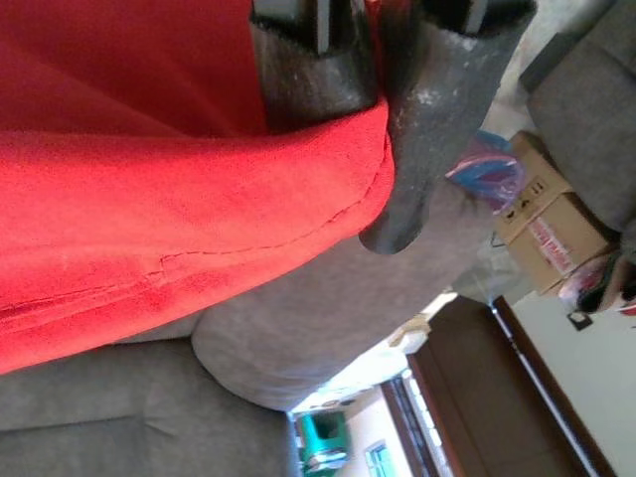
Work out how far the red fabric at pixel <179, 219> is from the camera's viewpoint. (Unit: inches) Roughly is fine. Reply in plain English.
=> The red fabric at pixel <179, 219> sits 2 inches from the camera.
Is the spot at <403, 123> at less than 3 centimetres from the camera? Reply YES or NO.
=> NO
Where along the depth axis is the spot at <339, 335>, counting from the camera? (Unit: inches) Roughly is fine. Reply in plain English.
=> Seen from the camera, the spot at <339, 335> lies at a depth of 23 inches.
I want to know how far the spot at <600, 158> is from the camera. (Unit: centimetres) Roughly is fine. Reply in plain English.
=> The spot at <600, 158> lies at roughly 85 centimetres from the camera.
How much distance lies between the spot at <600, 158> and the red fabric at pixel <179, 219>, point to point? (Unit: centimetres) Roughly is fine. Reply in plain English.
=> As the crow flies, the spot at <600, 158> to the red fabric at pixel <179, 219> is 102 centimetres.
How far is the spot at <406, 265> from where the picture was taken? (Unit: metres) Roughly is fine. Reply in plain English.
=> The distance between the lens and the spot at <406, 265> is 0.47 metres.
